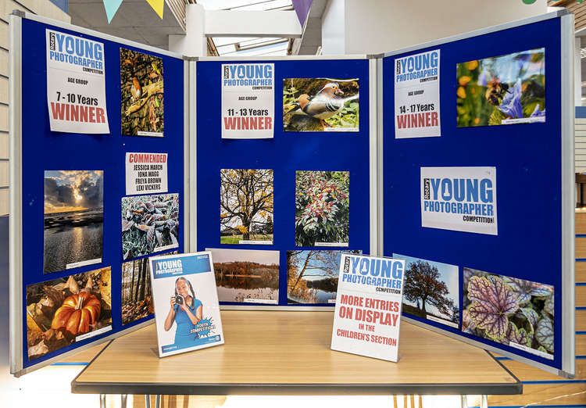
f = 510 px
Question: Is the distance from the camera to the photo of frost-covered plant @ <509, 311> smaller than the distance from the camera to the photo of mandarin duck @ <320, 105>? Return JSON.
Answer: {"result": true}

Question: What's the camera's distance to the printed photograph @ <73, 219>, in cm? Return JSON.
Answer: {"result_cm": 159.0}

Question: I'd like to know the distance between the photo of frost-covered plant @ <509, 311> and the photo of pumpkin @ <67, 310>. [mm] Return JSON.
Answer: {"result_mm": 1365}

